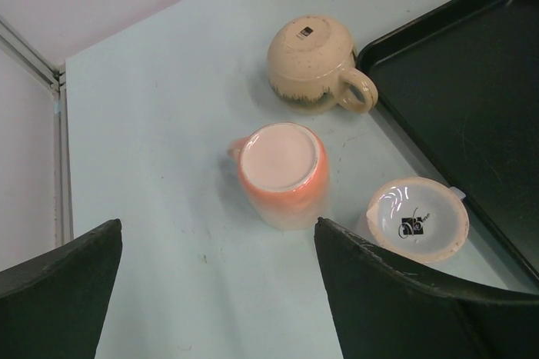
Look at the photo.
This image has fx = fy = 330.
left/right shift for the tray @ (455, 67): Right: 271 millimetres
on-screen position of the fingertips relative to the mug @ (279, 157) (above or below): Below
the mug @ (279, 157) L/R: Right
